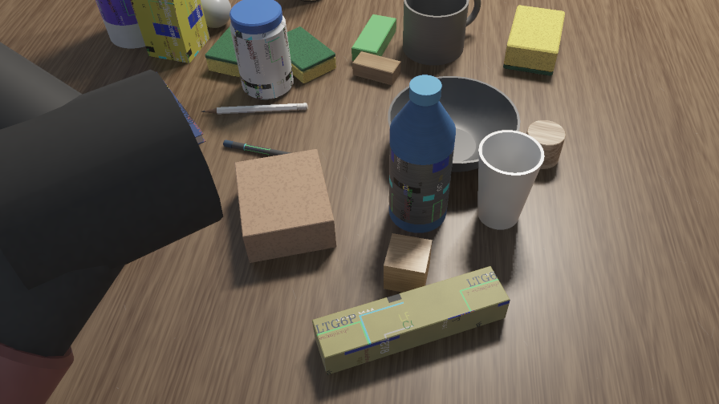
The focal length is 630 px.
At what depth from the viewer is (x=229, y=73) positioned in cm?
89.3

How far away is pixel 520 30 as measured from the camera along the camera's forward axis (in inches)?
34.74

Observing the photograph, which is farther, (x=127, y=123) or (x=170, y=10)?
(x=170, y=10)

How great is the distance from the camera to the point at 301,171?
0.702m

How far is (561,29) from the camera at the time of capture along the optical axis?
0.882m

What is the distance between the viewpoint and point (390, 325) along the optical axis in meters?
0.584

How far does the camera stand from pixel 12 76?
0.850 ft

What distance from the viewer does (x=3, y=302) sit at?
0.243m

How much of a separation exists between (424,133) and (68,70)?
596mm

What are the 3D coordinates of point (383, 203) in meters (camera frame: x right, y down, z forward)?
(0.028, 0.001, 0.730)

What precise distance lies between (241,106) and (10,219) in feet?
2.042

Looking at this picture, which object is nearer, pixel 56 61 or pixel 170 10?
pixel 170 10

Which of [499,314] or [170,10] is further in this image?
[170,10]

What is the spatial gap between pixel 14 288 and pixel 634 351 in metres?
0.542

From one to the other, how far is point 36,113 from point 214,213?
0.268 ft

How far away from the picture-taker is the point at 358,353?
57.8 centimetres

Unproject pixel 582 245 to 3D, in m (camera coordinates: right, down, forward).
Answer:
(0.242, 0.048, 0.681)
